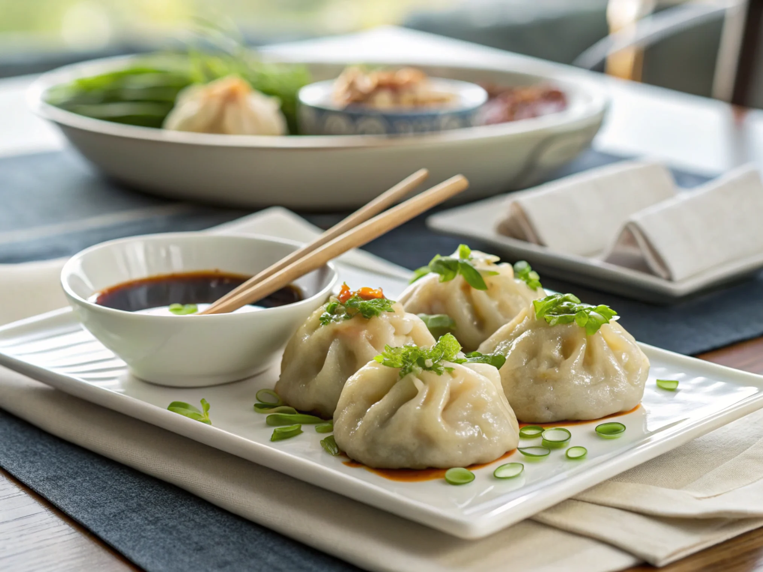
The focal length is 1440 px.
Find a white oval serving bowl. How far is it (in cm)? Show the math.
Position in the image: (330, 158)
Opposite edges: (37, 112), (596, 130)
Apparent span = sqrt((596 - 37)^2 + (130 - 112)^2) = 559 px
True span: about 29.3 cm
Distance from the camera = focal length * true span / apparent span = 1440 * 29.3 / 559 = 75.5 cm
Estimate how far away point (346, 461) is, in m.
0.486
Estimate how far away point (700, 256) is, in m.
0.638
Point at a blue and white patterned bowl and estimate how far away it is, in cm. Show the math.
Position in the image: (387, 119)
Opposite edges: (299, 116), (487, 99)
Apparent span = sqrt((487 - 299)^2 + (116 - 99)^2) = 189 px
True span: about 10.6 cm
Distance from the camera = focal length * true span / apparent span = 1440 * 10.6 / 189 = 80.8 cm
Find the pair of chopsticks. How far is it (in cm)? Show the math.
Position in the image: (341, 239)
Opposite edges: (199, 313), (462, 175)
Apparent span = sqrt((462 - 199)^2 + (313 - 175)^2) = 297 px
True span: about 11.9 cm
Distance from the camera = focal length * true span / apparent span = 1440 * 11.9 / 297 = 57.7 cm
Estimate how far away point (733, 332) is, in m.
0.616
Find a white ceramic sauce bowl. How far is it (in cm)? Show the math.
Position in the image: (189, 333)
Opposite edges: (65, 294), (313, 310)
Apparent span = sqrt((313 - 65)^2 + (310 - 294)^2) = 249 px
True span: about 9.3 cm
Distance from the camera = focal length * true span / apparent span = 1440 * 9.3 / 249 = 53.8 cm
